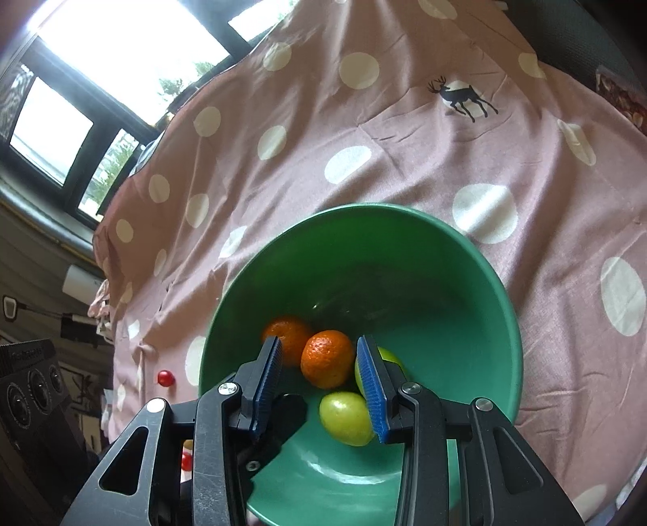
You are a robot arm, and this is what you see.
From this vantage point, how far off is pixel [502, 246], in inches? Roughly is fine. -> 6 inches from the camera.
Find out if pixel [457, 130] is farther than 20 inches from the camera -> no
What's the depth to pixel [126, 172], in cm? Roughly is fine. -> 93 centimetres from the camera.
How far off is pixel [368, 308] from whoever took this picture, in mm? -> Its depth is about 194 millimetres.
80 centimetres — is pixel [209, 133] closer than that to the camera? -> yes
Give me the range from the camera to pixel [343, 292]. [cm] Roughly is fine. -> That's 20 centimetres.
